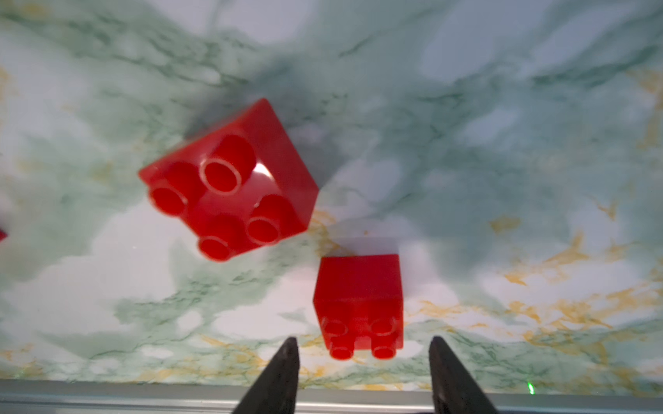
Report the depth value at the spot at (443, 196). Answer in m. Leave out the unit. 0.086
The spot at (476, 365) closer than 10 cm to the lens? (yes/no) no
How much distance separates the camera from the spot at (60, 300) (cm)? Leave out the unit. 14.2
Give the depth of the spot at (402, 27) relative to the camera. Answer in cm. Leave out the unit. 6.2
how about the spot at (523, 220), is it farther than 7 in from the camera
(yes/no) no
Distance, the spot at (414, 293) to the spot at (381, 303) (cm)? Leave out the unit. 3.3
